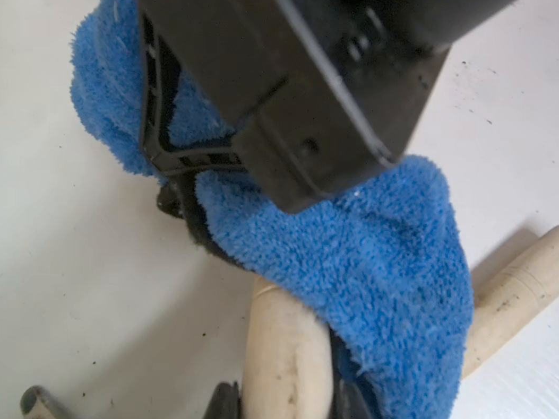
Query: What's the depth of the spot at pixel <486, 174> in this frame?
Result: ~22.3 centimeters
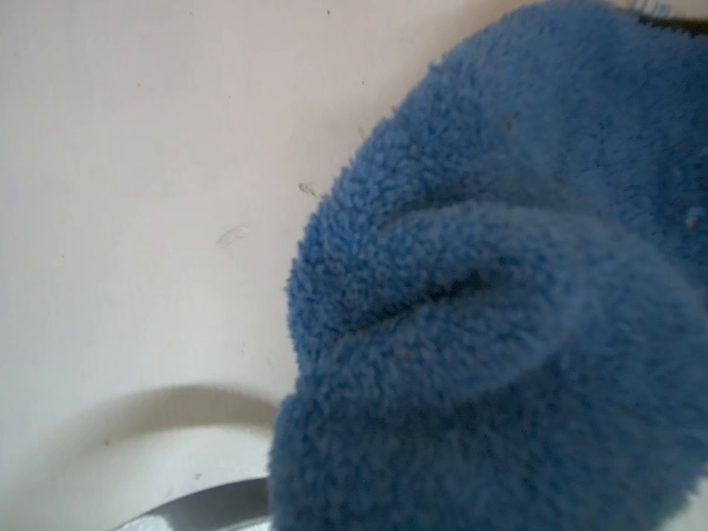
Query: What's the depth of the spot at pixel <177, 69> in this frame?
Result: ~12.0 centimeters
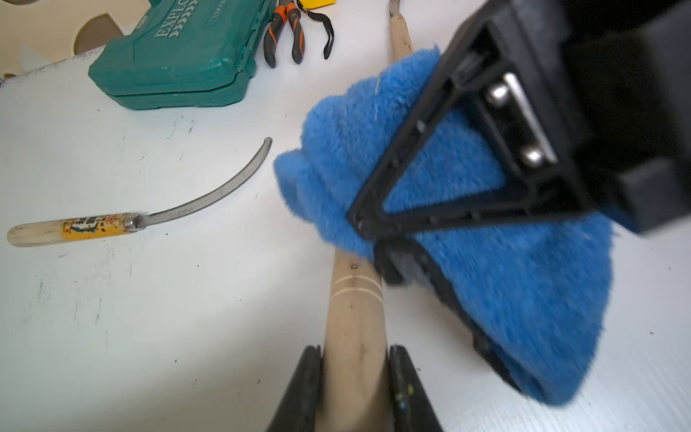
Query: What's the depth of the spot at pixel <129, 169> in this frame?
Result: ~33.3 centimeters
